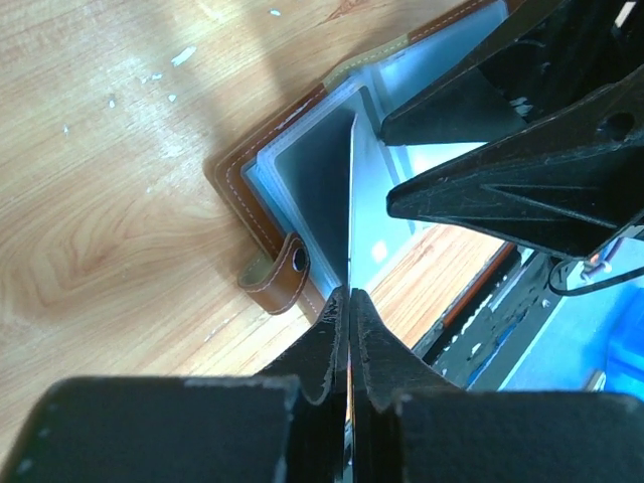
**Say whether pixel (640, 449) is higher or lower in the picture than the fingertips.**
lower

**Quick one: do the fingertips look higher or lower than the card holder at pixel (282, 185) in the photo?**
lower

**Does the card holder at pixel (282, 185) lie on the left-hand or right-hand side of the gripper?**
left

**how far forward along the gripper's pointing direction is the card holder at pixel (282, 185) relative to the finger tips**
40mm

